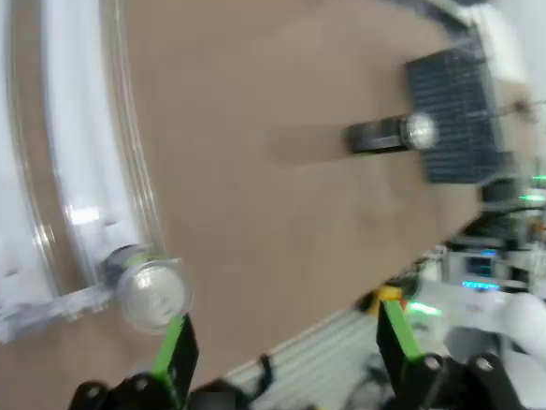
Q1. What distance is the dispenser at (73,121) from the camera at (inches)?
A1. About 12.1 in from the camera.

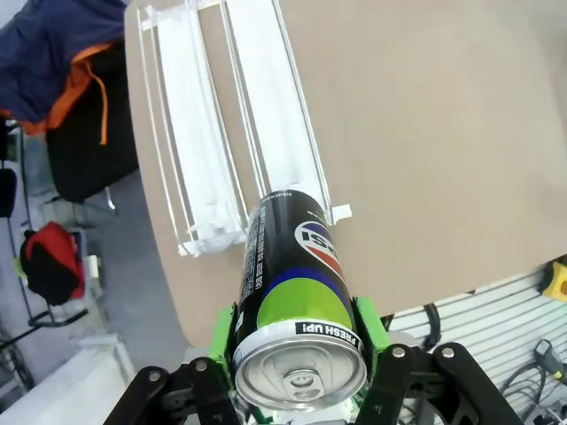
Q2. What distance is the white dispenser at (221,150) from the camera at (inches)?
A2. About 17.0 in from the camera.

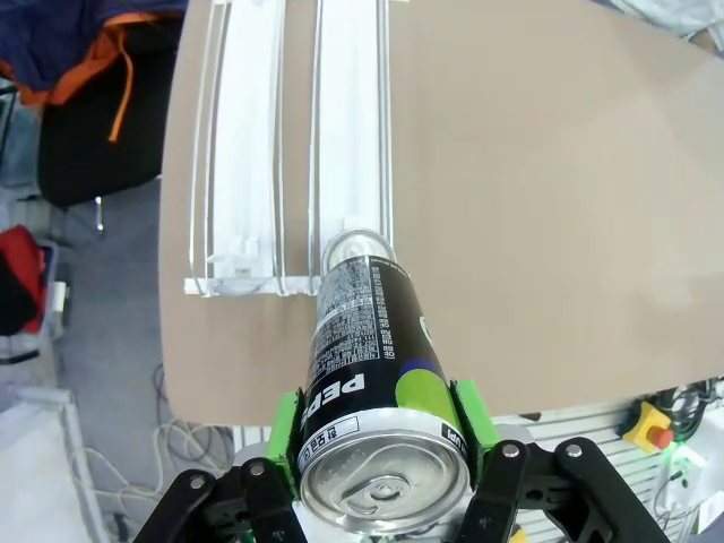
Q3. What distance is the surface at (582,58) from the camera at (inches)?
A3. About 18.0 in from the camera.

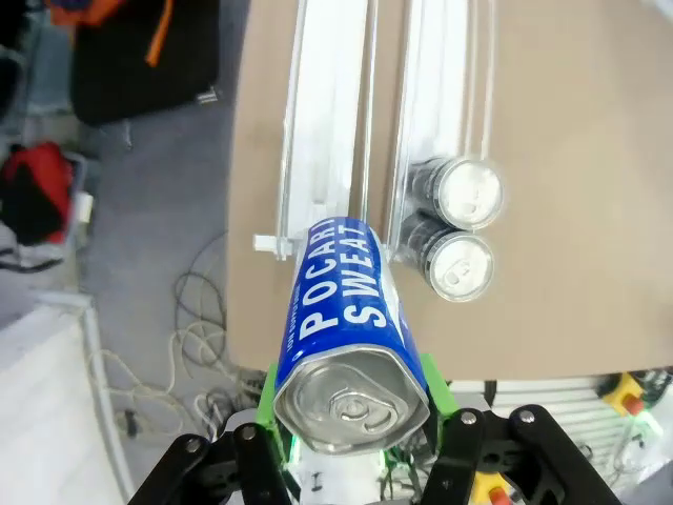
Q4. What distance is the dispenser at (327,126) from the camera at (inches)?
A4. About 15.5 in from the camera.

